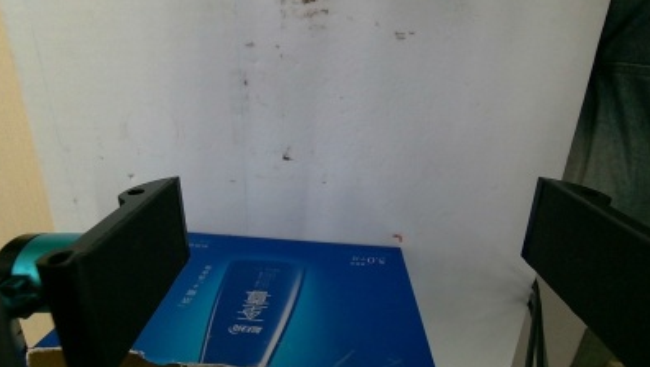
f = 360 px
Depth to the spot at pixel 421,20, please. In mm, please. About 291 mm.
is the spot at pixel 174,64 nearer to camera compared to the open cardboard box at pixel 304,305 No
What's the as-the-crow-flies distance from the spot at pixel 332,53 to the open cardboard box at pixel 304,305? In mm, please. It comes to 206 mm.
the depth at the spot at pixel 468,76? In mm, please. Somewhere near 304 mm.
Camera-to-spot at pixel 621,200 range? In mm, please. Somewhere near 381 mm.
